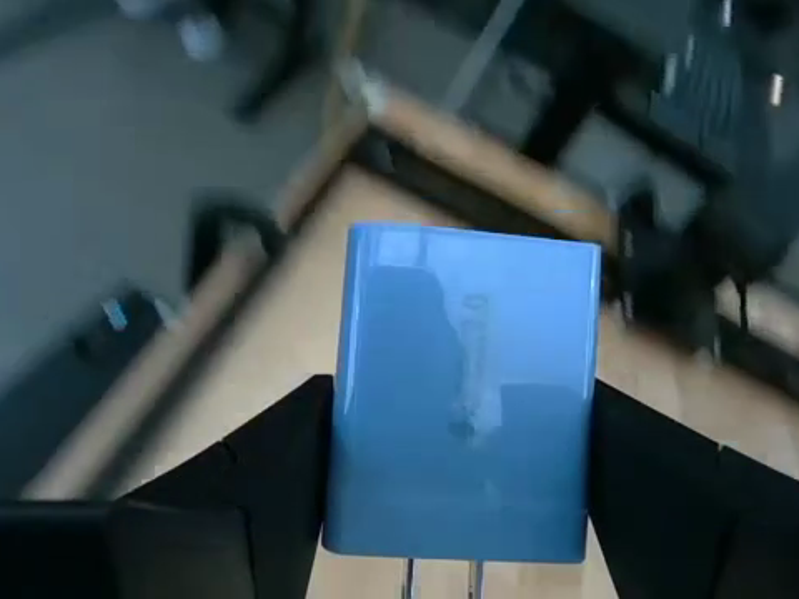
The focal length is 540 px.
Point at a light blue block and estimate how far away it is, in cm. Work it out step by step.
Pixel: (470, 331)
Opposite edges: (453, 558), (472, 231)
Size in the image = √((472 − 453)² + (558 − 231)²) = 328 px
Actual size ≈ 5.9 cm
Depth = focal length × actual size / size in the image = 540 × 5.9 / 328 = 9.7 cm
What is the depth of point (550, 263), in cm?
9.8
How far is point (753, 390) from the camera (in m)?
0.57
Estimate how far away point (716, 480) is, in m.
0.06
